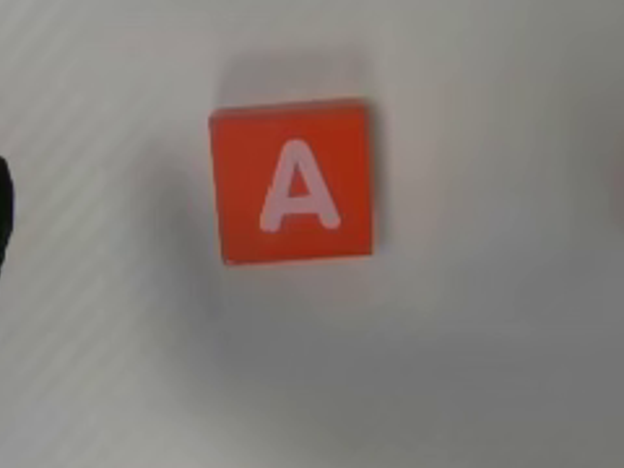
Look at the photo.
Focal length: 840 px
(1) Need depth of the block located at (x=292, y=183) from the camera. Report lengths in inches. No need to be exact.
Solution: about 6 in
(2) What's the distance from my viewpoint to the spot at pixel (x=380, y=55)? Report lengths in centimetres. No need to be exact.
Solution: about 17 cm
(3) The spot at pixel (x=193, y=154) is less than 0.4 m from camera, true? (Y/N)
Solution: Y
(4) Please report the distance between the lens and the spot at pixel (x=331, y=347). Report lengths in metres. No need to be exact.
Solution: about 0.19 m
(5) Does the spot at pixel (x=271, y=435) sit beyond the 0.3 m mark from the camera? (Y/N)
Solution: N
